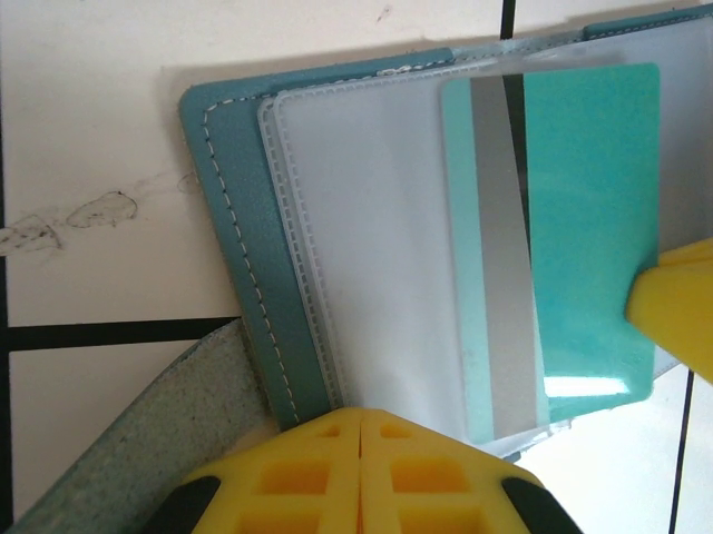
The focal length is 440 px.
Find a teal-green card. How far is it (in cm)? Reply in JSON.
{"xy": [553, 150], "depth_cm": 9.8}
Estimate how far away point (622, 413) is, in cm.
14.2
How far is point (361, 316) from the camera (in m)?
0.086
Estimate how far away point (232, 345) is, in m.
0.081
